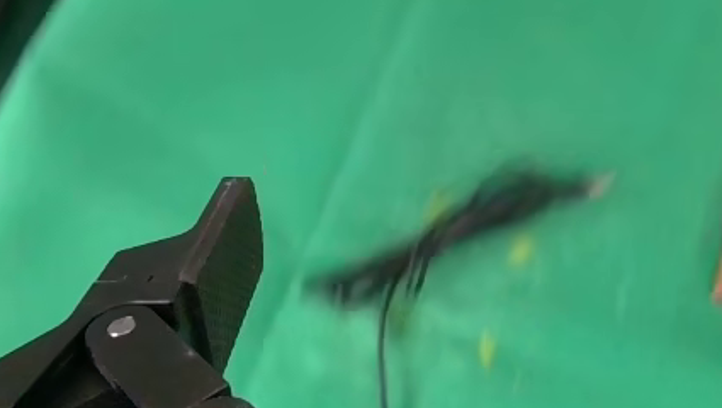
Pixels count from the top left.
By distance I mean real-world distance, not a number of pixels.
The direct distance between point (612, 209) and point (330, 233) works out to 16.8 centimetres.
The distance between the lens and point (408, 271) is 40.3 centimetres.
The vector from point (408, 271) to point (692, 276) has a length of 17.9 centimetres.
The depth of point (692, 276) is 43.7 centimetres.
Point (612, 209) sits 42.8 centimetres from the camera.
distance from point (298, 111) to point (495, 136) is roughly 11.1 centimetres
Point (160, 218) is at a depth of 37.7 centimetres.
